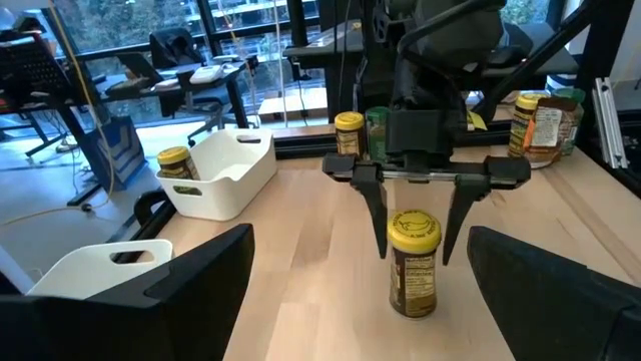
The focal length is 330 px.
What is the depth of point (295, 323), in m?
0.349
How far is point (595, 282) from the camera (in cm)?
6.6
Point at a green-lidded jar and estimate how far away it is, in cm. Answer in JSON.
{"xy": [377, 114], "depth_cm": 55.3}
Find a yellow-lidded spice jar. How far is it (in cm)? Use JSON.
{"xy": [413, 226], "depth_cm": 29.5}
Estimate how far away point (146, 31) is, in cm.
317.3
